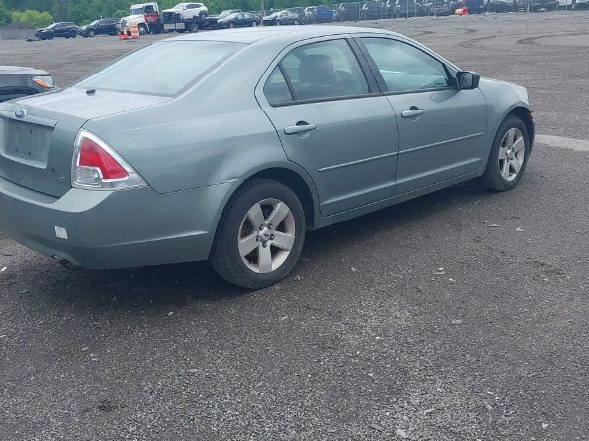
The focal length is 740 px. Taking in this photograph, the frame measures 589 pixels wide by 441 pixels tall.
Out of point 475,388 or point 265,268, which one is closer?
point 475,388

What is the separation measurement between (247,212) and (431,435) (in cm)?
189

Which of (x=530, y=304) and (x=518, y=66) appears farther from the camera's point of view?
(x=518, y=66)

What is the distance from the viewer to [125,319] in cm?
442

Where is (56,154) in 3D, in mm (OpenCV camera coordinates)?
(-1392, -386, 4298)

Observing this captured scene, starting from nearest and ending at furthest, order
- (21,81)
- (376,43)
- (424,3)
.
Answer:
(376,43)
(21,81)
(424,3)

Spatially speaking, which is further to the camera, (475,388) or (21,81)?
(21,81)

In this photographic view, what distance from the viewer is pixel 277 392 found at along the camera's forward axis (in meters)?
3.55

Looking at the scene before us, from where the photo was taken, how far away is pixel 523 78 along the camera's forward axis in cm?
1500

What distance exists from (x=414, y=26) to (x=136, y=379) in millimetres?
42112

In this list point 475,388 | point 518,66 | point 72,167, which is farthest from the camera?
point 518,66

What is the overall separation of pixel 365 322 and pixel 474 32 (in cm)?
3078

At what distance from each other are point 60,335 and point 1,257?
1645 millimetres

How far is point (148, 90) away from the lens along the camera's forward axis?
4.81 meters

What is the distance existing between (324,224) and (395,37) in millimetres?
1797

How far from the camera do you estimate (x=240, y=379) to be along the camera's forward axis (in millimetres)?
3686

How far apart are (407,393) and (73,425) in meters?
1.54

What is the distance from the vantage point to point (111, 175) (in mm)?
4107

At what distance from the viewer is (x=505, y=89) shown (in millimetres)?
6669

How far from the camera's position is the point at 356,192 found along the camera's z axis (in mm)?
5299

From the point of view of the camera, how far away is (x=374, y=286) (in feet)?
15.8

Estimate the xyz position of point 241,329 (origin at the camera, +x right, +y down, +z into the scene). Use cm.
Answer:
(-30, 62, 424)

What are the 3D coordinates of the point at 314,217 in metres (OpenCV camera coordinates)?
(0.14, -0.02, 5.10)
